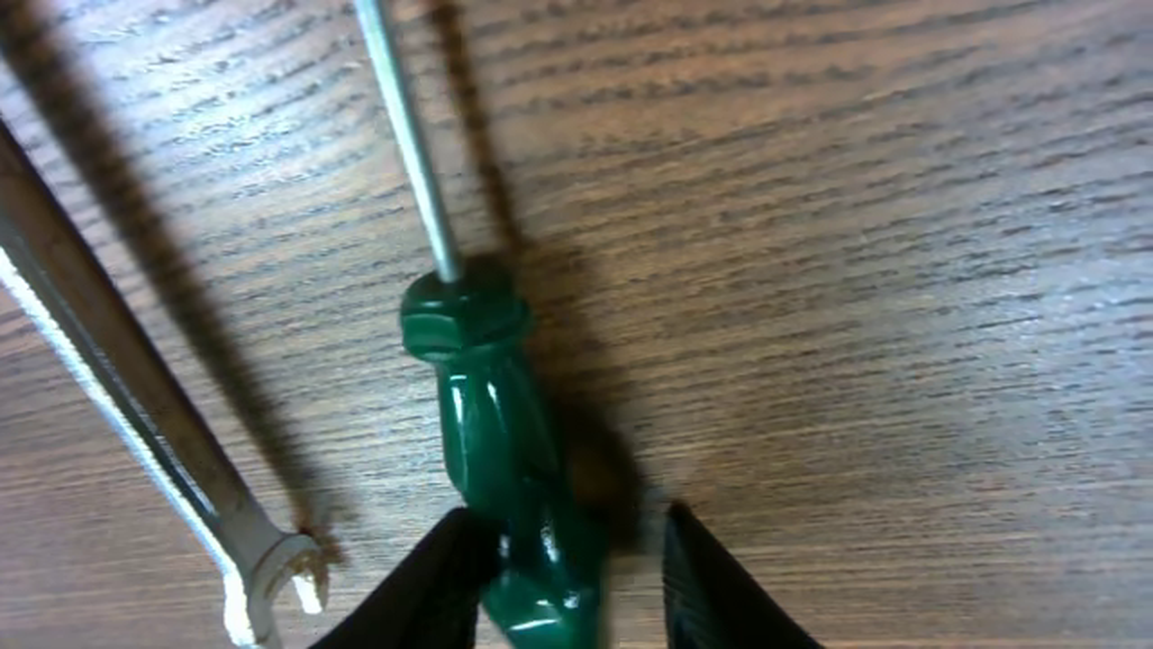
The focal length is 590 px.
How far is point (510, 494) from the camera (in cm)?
8.1
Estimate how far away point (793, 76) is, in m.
0.062
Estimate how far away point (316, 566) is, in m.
0.111
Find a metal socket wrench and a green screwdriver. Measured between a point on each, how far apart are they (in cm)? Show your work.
Metal socket wrench: pixel (58, 282), depth ≈ 7.5 cm
Green screwdriver: pixel (465, 316), depth ≈ 6.9 cm
Gap in the image plane ≈ 5.4 cm
Depth gap = 7.5 - 6.9 = 0.6 cm
Straight-line distance = sqrt(gap in the image plane^2 + depth gap^2) = sqrt(5.4^2 + 0.6^2) = 5.4 cm
